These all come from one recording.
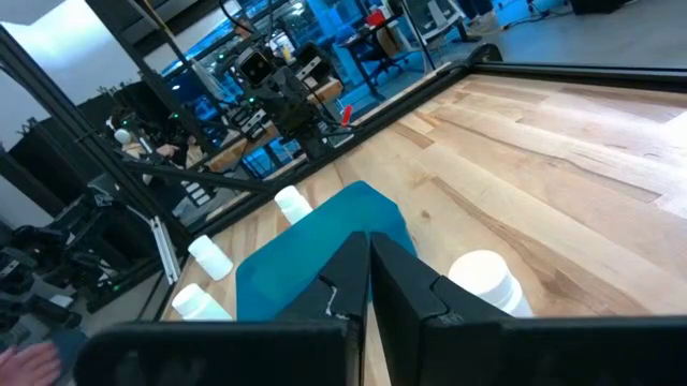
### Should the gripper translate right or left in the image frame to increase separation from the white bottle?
left

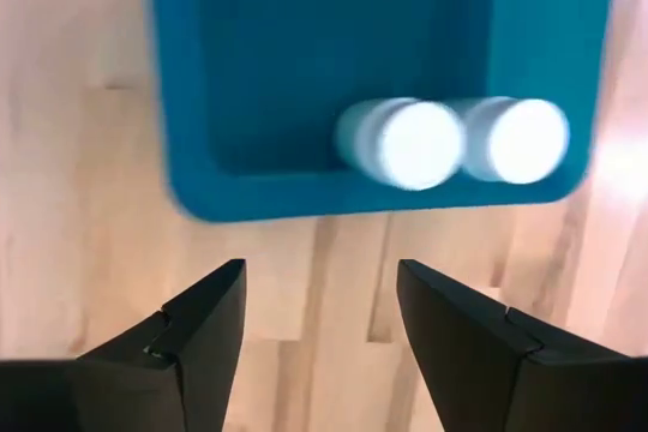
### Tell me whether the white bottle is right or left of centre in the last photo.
right

